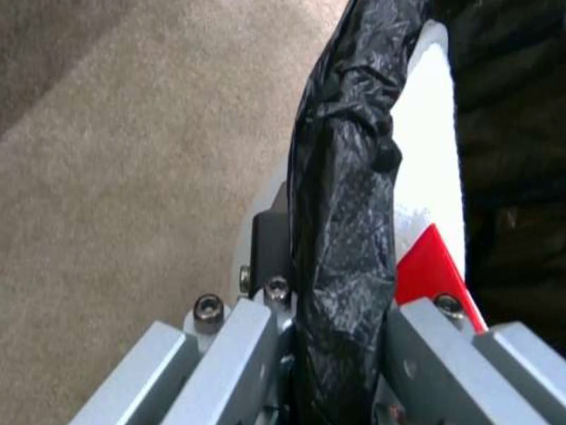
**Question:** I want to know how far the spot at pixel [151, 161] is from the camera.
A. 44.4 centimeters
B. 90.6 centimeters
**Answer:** A

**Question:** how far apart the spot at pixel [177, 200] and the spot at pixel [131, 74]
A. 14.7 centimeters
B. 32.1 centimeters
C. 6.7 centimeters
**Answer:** A

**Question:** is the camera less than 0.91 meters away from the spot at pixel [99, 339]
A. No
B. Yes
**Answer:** B

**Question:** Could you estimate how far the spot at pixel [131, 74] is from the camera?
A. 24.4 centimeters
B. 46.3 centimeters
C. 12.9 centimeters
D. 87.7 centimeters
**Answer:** B

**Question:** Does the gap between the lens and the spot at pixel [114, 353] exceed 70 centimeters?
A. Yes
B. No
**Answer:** B

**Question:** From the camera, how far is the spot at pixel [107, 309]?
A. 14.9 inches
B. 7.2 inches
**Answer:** A

